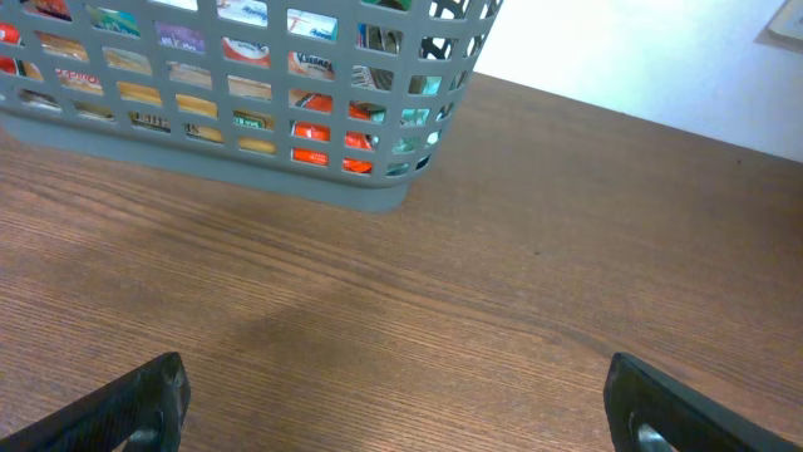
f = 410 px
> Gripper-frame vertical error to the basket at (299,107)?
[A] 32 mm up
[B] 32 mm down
A
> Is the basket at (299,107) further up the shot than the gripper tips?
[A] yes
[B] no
A
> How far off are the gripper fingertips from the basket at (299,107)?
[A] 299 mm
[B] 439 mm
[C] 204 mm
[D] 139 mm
C
